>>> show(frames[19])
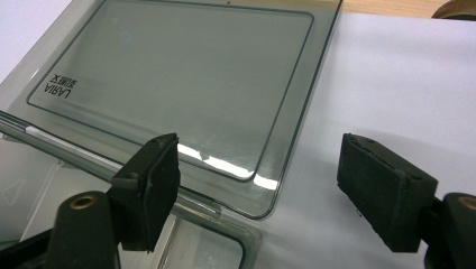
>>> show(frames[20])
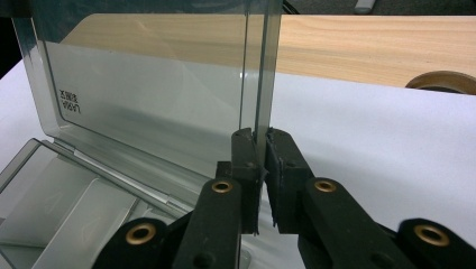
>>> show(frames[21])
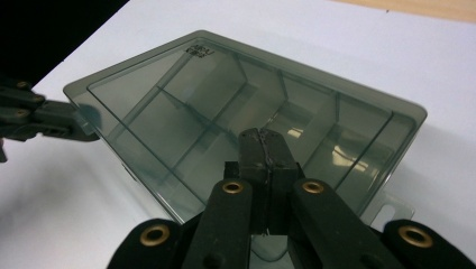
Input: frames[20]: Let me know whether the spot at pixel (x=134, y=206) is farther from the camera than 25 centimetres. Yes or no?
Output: No
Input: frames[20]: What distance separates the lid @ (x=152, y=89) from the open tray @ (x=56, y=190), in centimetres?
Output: Approximately 10.6 centimetres
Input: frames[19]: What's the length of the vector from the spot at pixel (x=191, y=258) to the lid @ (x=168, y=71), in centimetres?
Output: Approximately 11.2 centimetres
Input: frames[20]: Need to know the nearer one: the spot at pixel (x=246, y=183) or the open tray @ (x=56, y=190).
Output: The spot at pixel (x=246, y=183)
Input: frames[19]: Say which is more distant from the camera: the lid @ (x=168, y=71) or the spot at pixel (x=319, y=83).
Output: The lid @ (x=168, y=71)
